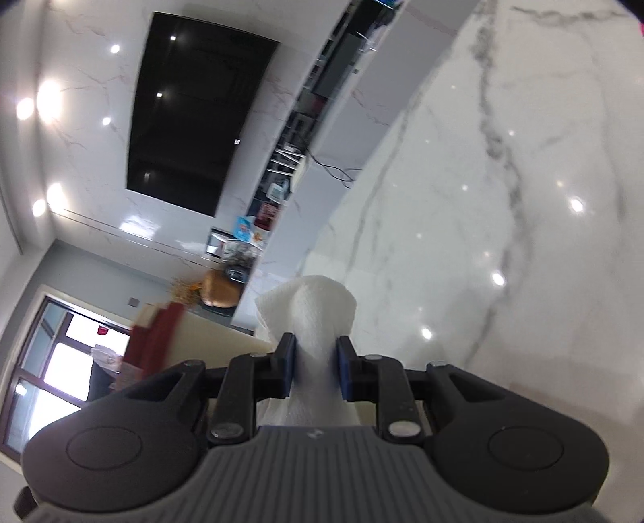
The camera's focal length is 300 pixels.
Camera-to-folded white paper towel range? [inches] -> About 5 inches
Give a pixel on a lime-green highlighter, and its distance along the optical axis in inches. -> Not in frame
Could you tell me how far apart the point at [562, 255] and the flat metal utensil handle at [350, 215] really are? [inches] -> Can't see any flat metal utensil handle
